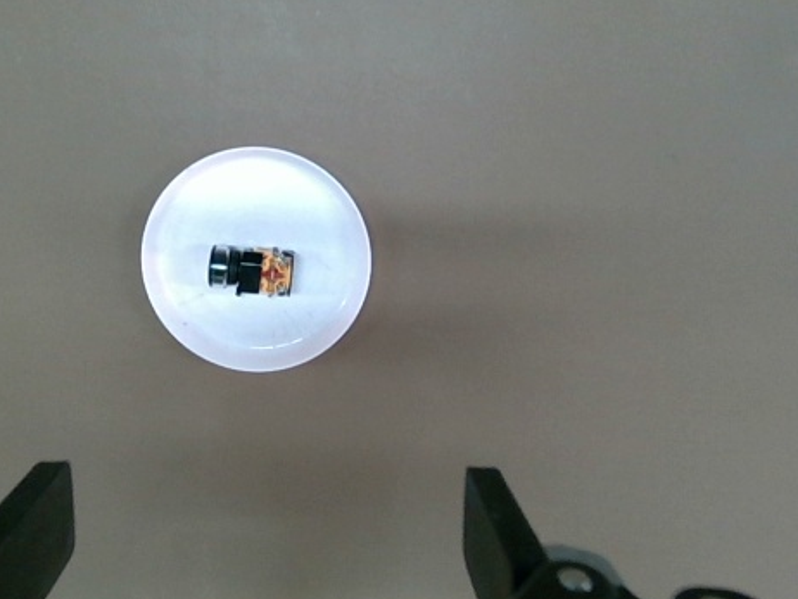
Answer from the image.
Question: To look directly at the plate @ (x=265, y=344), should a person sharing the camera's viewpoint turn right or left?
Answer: left

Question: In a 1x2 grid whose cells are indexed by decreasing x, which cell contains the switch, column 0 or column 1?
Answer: column 1

